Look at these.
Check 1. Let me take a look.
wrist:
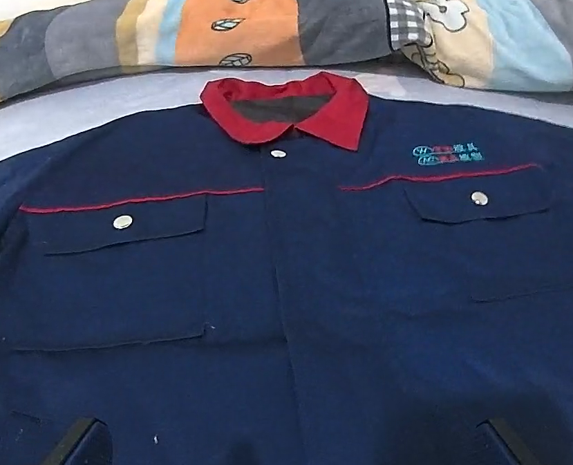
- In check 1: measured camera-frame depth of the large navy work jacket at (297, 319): 23.1 centimeters.
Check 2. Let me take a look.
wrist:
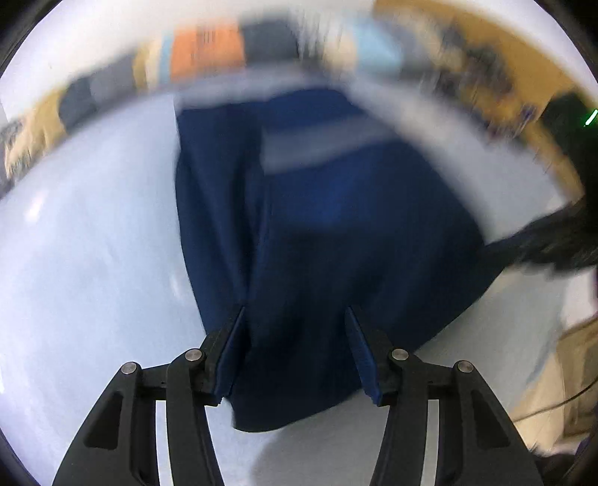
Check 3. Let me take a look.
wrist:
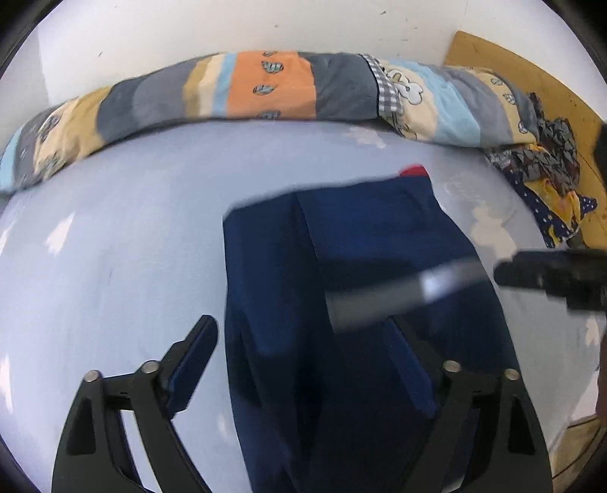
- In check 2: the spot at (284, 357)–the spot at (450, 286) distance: 11.7 centimeters.
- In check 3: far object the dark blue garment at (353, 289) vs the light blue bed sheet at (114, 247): The light blue bed sheet.
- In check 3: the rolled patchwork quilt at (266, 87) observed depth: 35.5 centimeters.
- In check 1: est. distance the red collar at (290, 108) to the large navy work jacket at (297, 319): 28.8 centimeters.
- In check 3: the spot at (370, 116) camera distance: 39.5 centimeters.
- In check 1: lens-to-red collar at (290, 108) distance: 45.3 centimeters.
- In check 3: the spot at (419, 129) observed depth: 41.7 centimeters.
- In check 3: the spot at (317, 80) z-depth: 36.4 centimeters.
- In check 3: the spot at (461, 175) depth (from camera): 38.0 centimeters.
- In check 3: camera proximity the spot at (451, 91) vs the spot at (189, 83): The spot at (189, 83).
